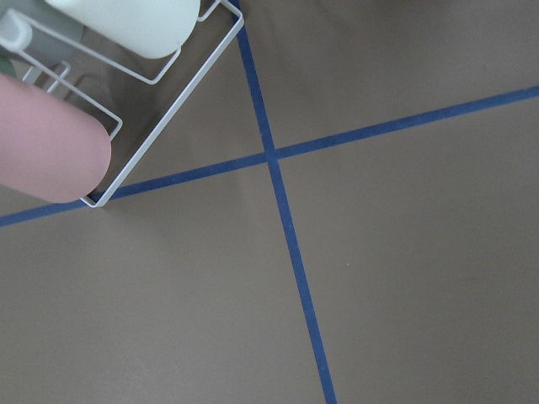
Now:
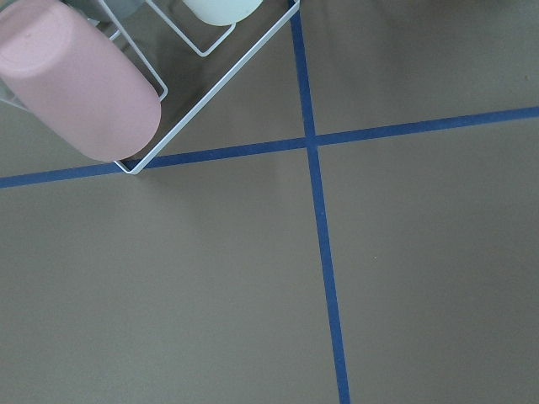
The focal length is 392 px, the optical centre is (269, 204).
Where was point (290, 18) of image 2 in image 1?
[236, 35]
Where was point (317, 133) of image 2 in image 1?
[276, 147]
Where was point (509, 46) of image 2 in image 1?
[463, 35]
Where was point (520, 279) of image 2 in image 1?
[496, 272]
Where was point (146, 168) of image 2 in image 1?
[111, 200]
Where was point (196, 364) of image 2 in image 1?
[183, 386]
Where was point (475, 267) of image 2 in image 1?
[449, 264]
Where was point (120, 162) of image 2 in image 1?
[86, 196]
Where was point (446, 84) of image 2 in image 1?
[402, 82]
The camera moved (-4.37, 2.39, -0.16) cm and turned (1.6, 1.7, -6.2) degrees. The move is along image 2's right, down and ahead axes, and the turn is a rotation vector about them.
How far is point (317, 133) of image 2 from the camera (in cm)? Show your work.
In image 1: (276, 147)
Lens distortion: small
Without the rotation = (276, 147) rotated by (-1.6, -1.7, 6.2) degrees = (270, 159)
Disparity in x = 270 - 317 = -47 px
Pixels from centre = 270 - 269 = 1 px
Depth = (focal length · move right - pixels from centre · move ahead) / disparity = (392 · (-4.37) - 1 · (-0.16)) / (-47) = (-1713.04 - (-0.16)) / (-47) = -1712.88 / (-47) = 36.4 cm
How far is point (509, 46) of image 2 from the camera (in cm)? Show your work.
In image 1: (463, 35)
Lens distortion: small
Without the rotation = (463, 35) rotated by (-1.6, -1.7, 6.2) degrees = (463, 71)
Disparity in x = 463 - 509 = -46 px
Pixels from centre = 463 - 269 = 194 px
Depth = (focal length · move right - pixels from centre · move ahead) / disparity = (392 · (-4.37) - 194 · (-0.16)) / (-46) = (-1713.04 - (-31.04)) / (-46) = -1682 / (-46) = 36.6 cm
